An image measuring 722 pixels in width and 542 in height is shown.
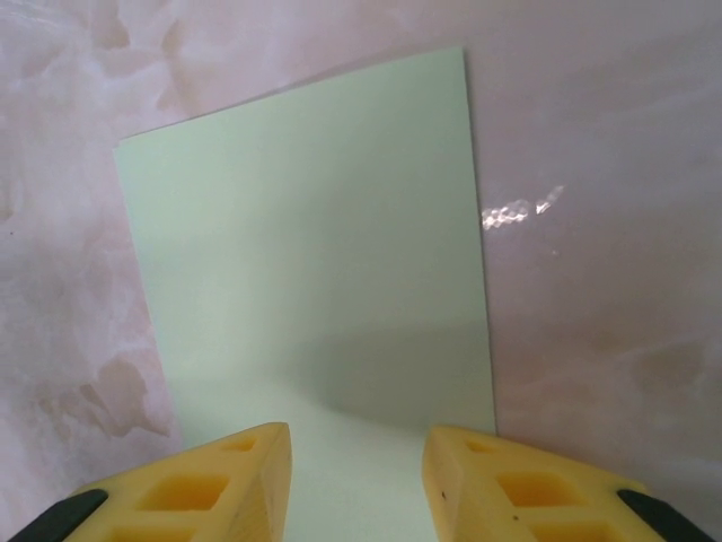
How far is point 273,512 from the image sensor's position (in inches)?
3.14

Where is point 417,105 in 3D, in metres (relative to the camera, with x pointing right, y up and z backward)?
(0.010, 0.029, -0.077)

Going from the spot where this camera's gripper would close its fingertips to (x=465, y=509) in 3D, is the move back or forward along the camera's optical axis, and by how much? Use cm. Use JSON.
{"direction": "back", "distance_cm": 2.5}

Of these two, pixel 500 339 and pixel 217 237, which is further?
pixel 217 237

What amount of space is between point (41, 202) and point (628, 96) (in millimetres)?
160

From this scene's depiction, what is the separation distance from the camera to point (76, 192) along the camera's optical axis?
0.129 metres

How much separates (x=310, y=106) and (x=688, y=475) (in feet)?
0.298

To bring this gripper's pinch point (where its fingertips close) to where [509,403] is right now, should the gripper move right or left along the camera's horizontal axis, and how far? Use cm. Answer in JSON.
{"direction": "right", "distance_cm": 2.6}

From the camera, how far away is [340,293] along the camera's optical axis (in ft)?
0.306

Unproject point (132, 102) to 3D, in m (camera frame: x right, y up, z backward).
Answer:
(-0.057, 0.043, -0.110)

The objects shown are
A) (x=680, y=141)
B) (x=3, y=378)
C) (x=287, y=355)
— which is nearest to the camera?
(x=680, y=141)

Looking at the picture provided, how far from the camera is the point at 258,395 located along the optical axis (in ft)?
0.367

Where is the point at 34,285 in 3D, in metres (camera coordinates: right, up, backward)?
(-0.114, -0.003, -0.153)

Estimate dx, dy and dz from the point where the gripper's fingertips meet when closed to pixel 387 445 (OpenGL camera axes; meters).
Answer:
(0.005, -0.002, -0.003)

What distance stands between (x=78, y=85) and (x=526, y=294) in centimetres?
12.5

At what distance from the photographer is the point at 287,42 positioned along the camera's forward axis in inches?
3.38

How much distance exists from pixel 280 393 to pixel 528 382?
0.058 m

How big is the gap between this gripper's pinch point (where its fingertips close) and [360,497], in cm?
1.9

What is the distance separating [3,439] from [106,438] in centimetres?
8.7

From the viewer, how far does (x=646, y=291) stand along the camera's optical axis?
67 mm

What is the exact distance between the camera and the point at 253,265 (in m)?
0.103

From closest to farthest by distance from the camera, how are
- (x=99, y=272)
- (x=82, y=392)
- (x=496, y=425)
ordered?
(x=496, y=425)
(x=99, y=272)
(x=82, y=392)

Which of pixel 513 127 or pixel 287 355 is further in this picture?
pixel 287 355

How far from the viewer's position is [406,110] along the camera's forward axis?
0.255ft

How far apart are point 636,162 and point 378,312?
2.00 inches

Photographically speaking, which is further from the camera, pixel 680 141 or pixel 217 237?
pixel 217 237

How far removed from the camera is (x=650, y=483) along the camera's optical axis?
7.3cm
